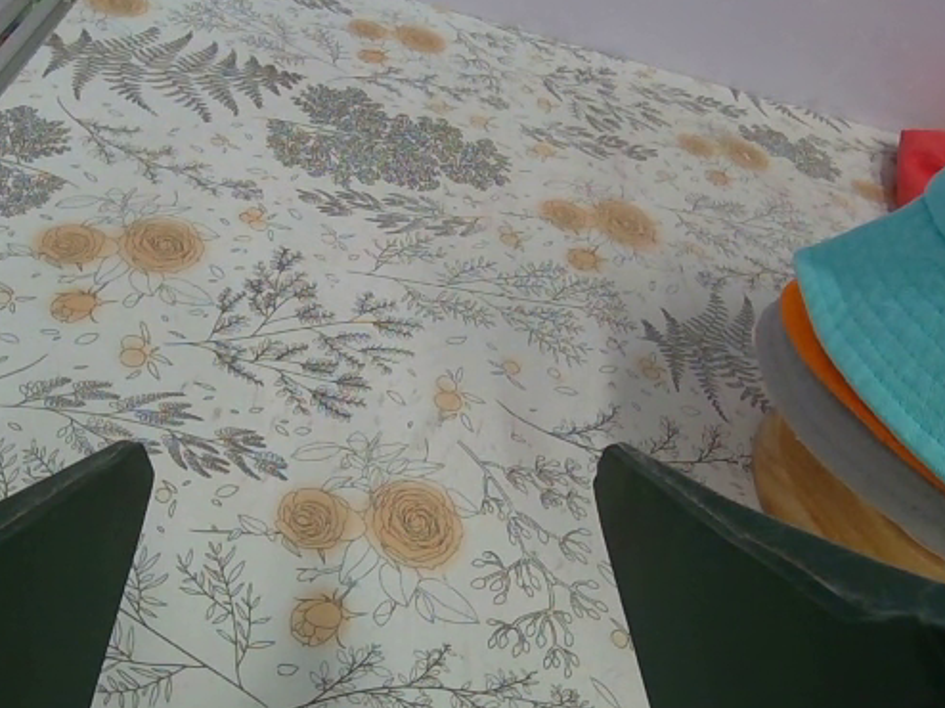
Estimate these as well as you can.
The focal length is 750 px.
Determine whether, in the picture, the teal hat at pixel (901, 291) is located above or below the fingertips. The teal hat at pixel (901, 291) appears above the fingertips in the picture.
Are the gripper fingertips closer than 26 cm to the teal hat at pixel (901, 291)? Yes.
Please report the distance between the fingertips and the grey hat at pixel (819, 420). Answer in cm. 18.7 cm in a straight line.
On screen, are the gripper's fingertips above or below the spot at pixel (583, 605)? In the picture, the gripper's fingertips are above the spot at pixel (583, 605).
